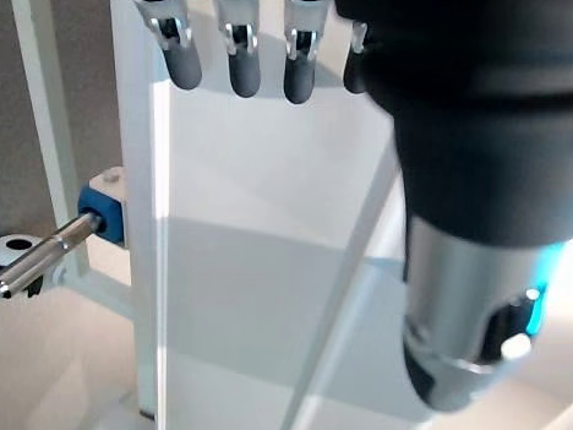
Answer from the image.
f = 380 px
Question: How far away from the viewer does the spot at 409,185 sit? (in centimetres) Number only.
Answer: 6.7

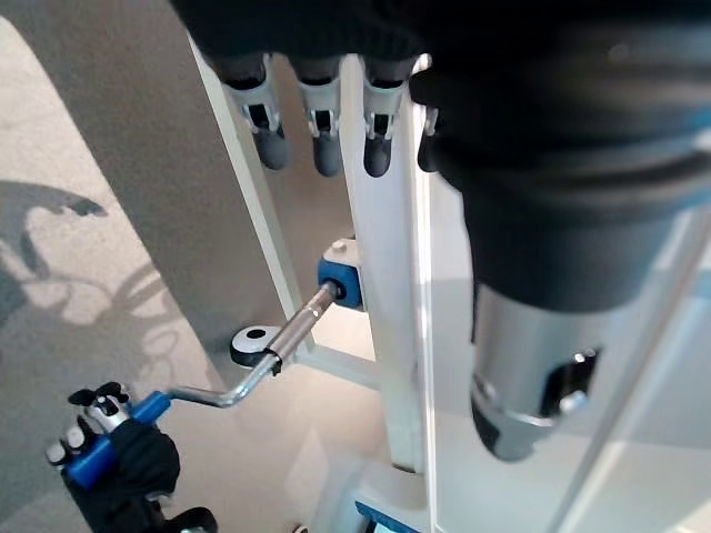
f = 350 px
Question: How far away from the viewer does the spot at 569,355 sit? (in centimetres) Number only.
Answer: 6.6

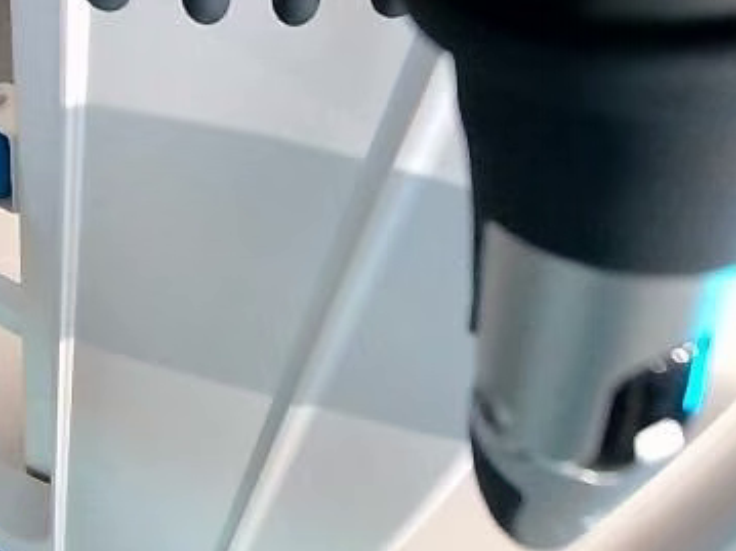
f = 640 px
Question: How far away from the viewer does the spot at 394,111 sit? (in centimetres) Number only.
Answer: 19.3

